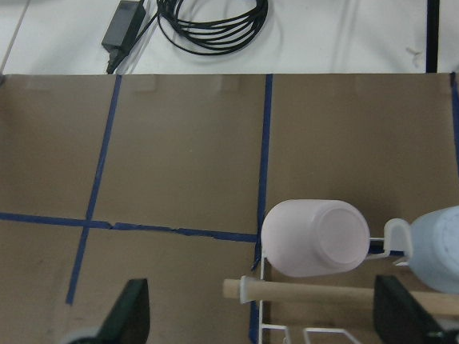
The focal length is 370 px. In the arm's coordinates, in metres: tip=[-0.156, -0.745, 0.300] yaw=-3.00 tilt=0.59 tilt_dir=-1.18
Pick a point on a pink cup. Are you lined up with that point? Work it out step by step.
Pink cup: pixel (318, 236)
Spot straight below the gripper: (288, 314)
Gap right in the picture ≈ 0.035 m
Gap up in the picture ≈ 0.050 m
Picture right, in the arm's axes = (cos(yaw), sin(yaw)) = (cos(-3.00), sin(-3.00)) = (-0.990, -0.141)
Picture up, in the arm's axes = (-sin(yaw), cos(yaw)) = (0.141, -0.990)
Move = gap right × picture right + gap up × picture up = 0.035 × (-0.990, -0.141) + 0.050 × (0.141, -0.990) = (-0.028, -0.054) m
Goal = tip + move = (-0.156, -0.745) + (-0.028, -0.054) = (-0.184, -0.799) m
Distance to move = √((-0.028)² + (-0.054)²) = 0.061 m
Lined up (within 0.02 m)? 0.061 ≥ 0.02, so no
